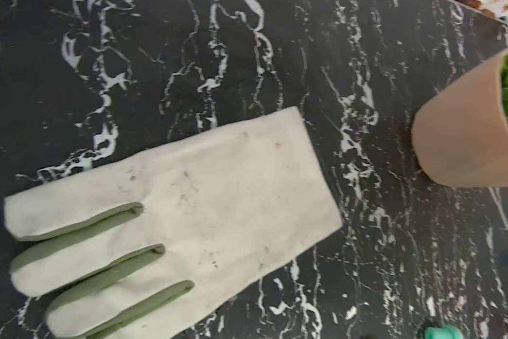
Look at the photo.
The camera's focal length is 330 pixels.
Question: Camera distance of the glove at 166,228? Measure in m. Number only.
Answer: 0.261

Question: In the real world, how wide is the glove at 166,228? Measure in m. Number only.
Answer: 0.137

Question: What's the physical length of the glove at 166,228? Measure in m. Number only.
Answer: 0.256

